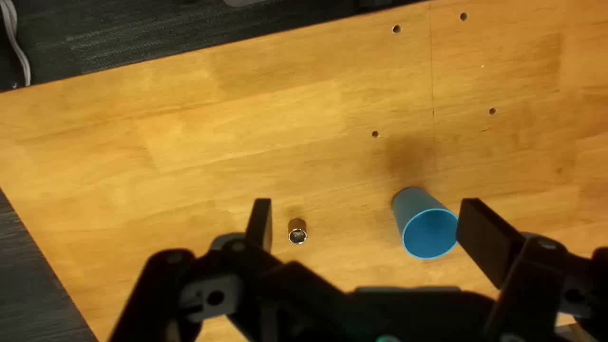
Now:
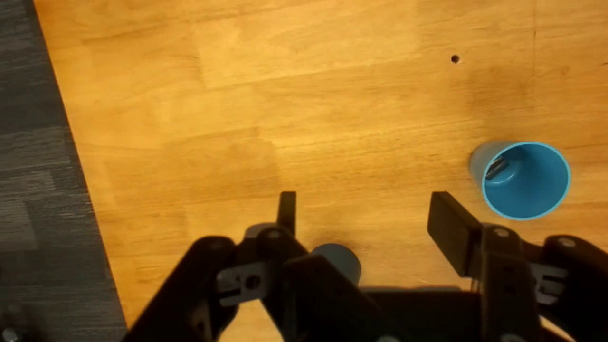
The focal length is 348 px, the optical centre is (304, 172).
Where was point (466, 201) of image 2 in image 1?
[392, 235]
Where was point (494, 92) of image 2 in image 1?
[406, 156]
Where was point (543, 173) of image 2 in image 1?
[444, 216]
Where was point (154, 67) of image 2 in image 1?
[102, 159]
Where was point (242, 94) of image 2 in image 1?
[195, 175]
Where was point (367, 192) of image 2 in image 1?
[315, 238]
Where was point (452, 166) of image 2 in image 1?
[379, 212]
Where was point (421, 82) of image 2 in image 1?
[349, 154]
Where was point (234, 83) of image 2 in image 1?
[186, 167]
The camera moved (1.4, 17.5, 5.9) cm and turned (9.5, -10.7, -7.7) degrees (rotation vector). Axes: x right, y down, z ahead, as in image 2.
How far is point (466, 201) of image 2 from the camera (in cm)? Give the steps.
In image 1: (392, 235)
Lens distortion: small
With the camera's turn undone = (392, 235) rotated by (-9.5, 10.7, 7.7) degrees = (457, 321)
Disparity in y = 321 - 201 = 120 px
Pixels from centre = 321 - 172 = 149 px
Depth = (focal length × move down - pixels from centre × move ahead) / disparity = (348 × 17.5 - 149 × 5.9) / 120 = (6090 - 879.1) / 120 = 5210.9 / 120 = 43.4 cm
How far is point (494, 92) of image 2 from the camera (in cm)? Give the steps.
In image 1: (406, 156)
Lens distortion: small
With the camera's turn undone = (406, 156) rotated by (-9.5, 10.7, 7.7) degrees = (480, 235)
Disparity in y = 235 - 92 = 143 px
Pixels from centre = 235 - 172 = 63 px
Depth = (focal length × move down - pixels from centre × move ahead) / disparity = (348 × 17.5 - 63 × 5.9) / 143 = (6090 - 371.7) / 143 = 5718.3 / 143 = 40.0 cm
